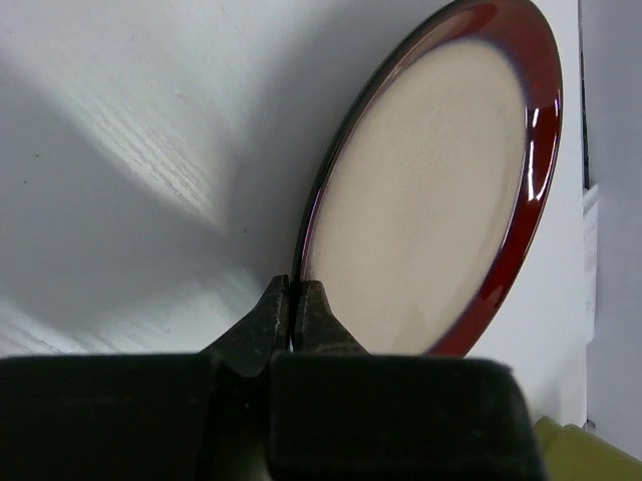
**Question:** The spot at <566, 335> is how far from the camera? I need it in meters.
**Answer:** 0.454 meters

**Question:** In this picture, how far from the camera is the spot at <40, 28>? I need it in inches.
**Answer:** 3.8 inches

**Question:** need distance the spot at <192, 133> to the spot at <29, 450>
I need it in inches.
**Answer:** 4.4 inches

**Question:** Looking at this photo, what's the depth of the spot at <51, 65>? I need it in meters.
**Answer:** 0.101 meters

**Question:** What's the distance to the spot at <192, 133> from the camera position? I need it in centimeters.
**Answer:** 12.8 centimeters

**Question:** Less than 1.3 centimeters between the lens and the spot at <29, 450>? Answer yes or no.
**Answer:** no

